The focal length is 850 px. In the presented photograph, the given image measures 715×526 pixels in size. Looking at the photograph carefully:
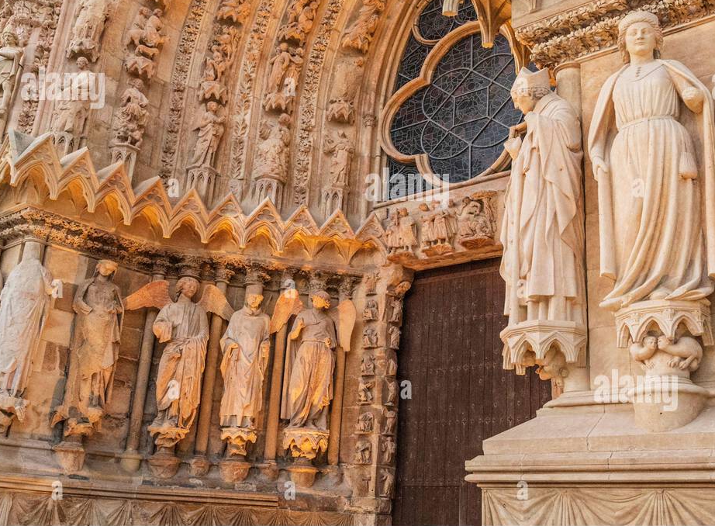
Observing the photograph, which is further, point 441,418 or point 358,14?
point 358,14

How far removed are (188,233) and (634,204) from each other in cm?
587

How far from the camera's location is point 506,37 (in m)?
9.54

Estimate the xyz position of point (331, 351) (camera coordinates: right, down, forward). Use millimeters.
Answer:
(-272, 933, 9138)

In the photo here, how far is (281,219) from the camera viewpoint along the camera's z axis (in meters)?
9.48

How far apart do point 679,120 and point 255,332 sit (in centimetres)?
539

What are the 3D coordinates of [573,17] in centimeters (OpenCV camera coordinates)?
(144, -164, 554)

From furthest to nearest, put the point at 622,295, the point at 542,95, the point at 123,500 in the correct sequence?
the point at 123,500 → the point at 542,95 → the point at 622,295

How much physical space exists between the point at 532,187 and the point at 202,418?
5.10 m

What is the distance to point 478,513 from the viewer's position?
323 inches

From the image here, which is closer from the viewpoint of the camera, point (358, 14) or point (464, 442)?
point (464, 442)

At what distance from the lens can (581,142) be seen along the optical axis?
537 cm

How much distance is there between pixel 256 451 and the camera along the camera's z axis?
9057 mm

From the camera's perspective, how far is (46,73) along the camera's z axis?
30.6ft

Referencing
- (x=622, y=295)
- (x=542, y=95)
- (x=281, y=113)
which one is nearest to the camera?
(x=622, y=295)

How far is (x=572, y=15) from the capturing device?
5.54 metres

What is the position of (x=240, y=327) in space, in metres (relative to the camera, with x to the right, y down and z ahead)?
(-1.22, 0.67, 9.10)

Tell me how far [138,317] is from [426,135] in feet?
12.6

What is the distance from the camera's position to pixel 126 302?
9.05 m

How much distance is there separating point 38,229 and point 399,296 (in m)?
3.72

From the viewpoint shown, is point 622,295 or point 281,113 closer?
point 622,295

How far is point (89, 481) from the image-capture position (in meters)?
8.10

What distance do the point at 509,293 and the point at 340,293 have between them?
173 inches
